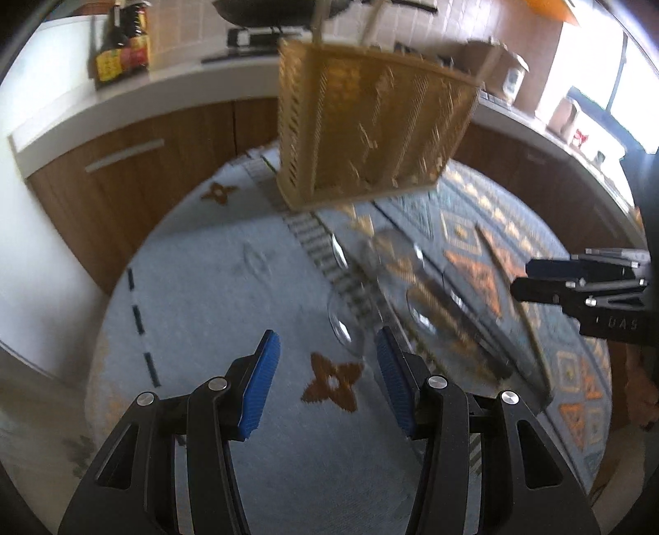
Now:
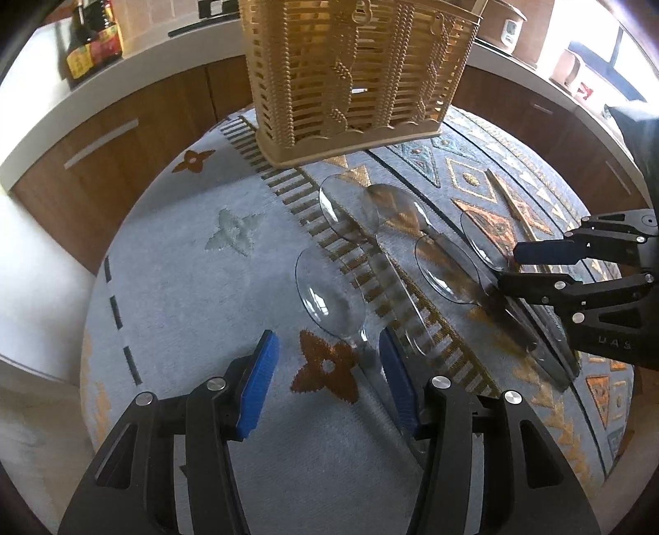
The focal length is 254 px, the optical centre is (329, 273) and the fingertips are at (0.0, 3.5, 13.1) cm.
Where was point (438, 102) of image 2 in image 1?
[438, 161]
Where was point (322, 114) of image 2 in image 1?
[340, 169]
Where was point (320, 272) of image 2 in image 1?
[330, 306]
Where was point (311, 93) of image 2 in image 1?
[333, 150]
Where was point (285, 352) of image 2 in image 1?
[297, 368]
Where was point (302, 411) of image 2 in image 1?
[308, 420]
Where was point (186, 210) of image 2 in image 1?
[212, 238]
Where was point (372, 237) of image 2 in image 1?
[373, 279]
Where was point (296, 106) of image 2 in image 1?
[320, 161]
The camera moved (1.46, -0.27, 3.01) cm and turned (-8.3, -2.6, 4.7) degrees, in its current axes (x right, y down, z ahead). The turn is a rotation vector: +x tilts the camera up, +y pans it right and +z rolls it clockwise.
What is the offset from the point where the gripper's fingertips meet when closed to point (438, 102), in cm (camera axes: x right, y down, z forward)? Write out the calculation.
Match in image 1: (438, 161)
Lens distortion: too large to triangulate
Depth by eye ≈ 18.4 cm
Right of the camera ≈ 10.4 cm
Down from the camera ≈ -16.3 cm
From the fingertips = (right, down, depth) − fingertips = (10.4, -16.3, 18.4) − (0.0, 3.5, 13.1) = (10.4, -19.8, 5.3) cm
Between the fingers? no
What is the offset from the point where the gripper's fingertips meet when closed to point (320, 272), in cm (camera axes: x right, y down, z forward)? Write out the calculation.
Match in image 1: (330, 306)
Lens distortion: small
Corrected for the turn = (330, 306) rotated by (8.3, 2.6, -4.7) degrees = (343, 268)
Parallax in x = 343 − 320 = 23 px
Pixels from centre = 343 − 329 = 14 px
Depth = (focal length × move right − pixels from centre × move ahead) / parallax = (254 × 1.46 − 14 × 3.01) / 23 = (370.84 − 42.14) / 23 = 328.7 / 23 = 14.3 cm
Right of the camera = (x − centre x) × depth / focal length = (320 − 329) × 14.3 / 254 = -0.5 cm
Down from the camera = (y − centre y) × depth / focal length = (272 − 273) × 14.3 / 254 = -0.1 cm
From the fingertips = (right, down, depth) − fingertips = (-0.5, -0.1, 14.3) − (0.0, 3.5, 13.1) = (-0.5, -3.6, 1.2) cm
Between the fingers? no
